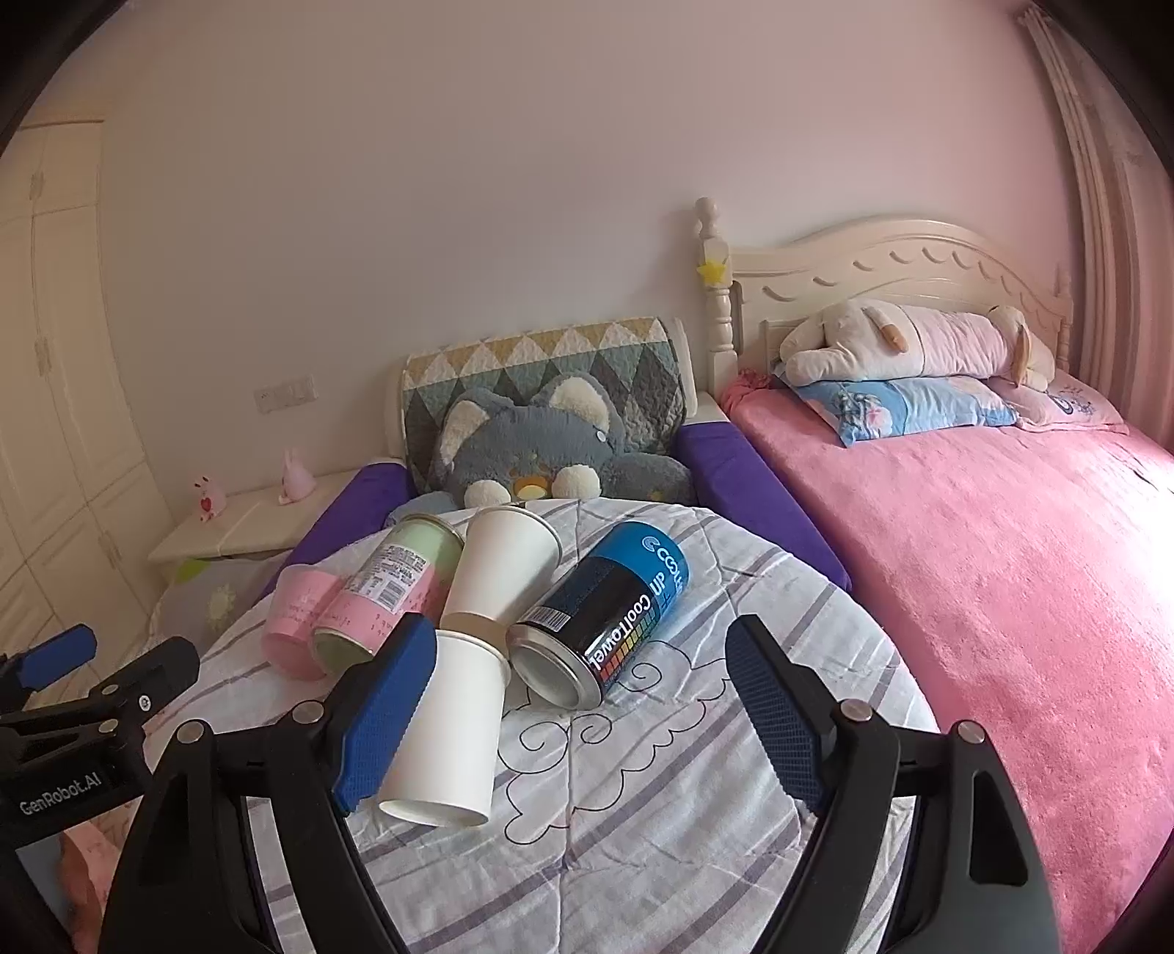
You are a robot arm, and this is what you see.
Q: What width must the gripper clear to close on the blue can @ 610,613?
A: 5.8 cm
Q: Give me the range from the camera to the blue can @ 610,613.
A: 23.2 cm
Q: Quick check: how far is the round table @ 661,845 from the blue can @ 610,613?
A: 12.3 cm
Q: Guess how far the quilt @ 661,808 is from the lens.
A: 17.7 cm
